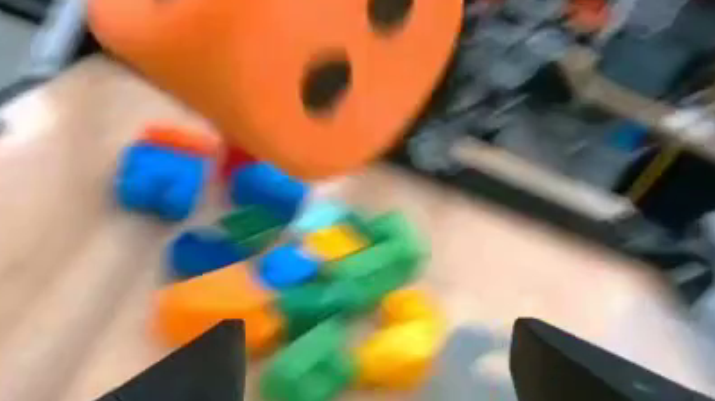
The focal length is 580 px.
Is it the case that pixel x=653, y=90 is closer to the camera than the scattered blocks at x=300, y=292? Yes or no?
no
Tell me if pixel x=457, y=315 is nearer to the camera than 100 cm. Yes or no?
yes
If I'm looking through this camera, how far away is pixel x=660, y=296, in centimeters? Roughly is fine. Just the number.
69
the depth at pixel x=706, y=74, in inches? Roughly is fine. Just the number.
91
